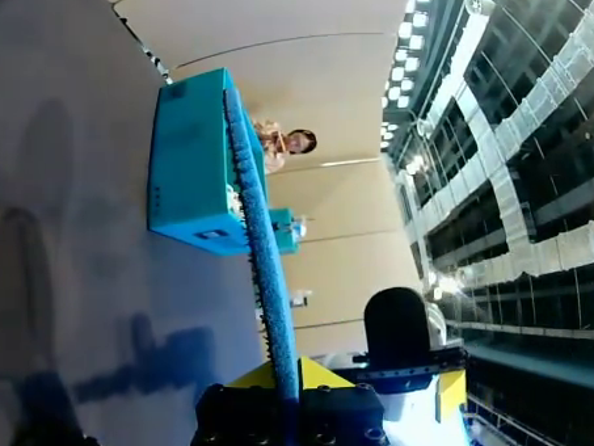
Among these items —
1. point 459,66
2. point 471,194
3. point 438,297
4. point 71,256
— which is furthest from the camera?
point 438,297

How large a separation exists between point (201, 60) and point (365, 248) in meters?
2.097

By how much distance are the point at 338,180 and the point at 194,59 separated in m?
1.799

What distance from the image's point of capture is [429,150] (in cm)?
614.5

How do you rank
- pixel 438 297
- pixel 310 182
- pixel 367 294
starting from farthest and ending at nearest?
pixel 438 297, pixel 310 182, pixel 367 294

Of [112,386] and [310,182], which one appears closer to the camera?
[112,386]

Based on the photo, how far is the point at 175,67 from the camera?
5.786 feet

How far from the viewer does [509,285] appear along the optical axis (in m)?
4.320

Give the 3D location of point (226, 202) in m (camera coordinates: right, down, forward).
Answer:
(-0.101, -0.030, 0.389)

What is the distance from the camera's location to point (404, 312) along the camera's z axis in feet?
0.835

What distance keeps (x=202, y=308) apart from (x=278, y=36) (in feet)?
6.106

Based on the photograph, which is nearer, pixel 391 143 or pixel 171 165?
pixel 171 165

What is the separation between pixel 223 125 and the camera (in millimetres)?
421

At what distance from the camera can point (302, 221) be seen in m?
2.164

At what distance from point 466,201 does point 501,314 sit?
8.447 feet

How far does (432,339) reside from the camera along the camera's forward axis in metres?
0.244

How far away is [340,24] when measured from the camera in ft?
5.085

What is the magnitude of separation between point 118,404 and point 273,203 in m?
2.540

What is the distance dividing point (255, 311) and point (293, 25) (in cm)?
178.7

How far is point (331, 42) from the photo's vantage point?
1.709 metres

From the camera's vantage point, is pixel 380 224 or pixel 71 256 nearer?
pixel 71 256

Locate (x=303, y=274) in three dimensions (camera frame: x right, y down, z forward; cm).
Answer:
(5.7, 44.8, 237.3)

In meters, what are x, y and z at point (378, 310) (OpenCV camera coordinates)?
(0.084, 0.089, 0.267)
